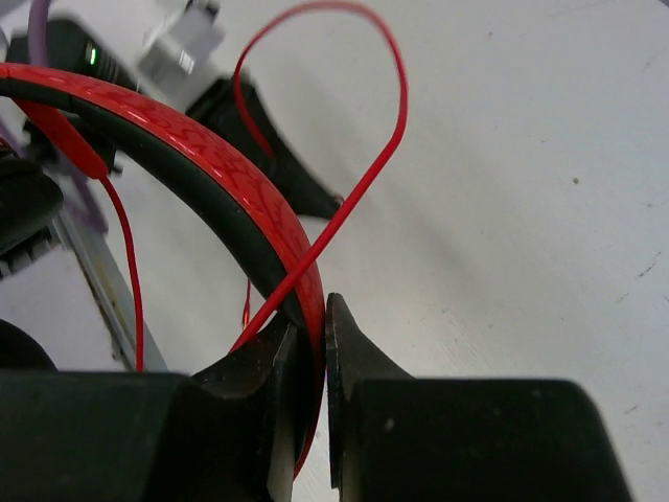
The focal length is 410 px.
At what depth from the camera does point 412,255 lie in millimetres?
443

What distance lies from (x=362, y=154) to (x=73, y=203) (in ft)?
1.241

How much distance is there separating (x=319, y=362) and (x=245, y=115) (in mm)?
227

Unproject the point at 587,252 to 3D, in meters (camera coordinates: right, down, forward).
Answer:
(0.259, -0.005, 0.415)

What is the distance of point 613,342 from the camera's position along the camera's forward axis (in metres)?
0.392

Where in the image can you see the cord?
[402,95]

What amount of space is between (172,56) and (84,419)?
0.849 feet

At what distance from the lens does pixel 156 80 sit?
0.264 meters

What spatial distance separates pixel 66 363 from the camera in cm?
47.4

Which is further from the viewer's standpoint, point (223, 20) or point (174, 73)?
point (223, 20)

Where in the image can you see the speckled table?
(523, 157)

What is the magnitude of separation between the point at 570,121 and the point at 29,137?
1.740 feet

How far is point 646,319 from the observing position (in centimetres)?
39.2

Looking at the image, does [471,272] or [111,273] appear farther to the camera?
[111,273]

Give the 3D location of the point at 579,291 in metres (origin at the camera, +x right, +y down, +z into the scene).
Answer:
(0.246, 0.034, 0.407)

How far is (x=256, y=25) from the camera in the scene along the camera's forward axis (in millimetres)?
548

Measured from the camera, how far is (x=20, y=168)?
0.131m

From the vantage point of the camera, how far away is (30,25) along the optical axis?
0.860ft

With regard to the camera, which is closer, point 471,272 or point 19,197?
point 19,197
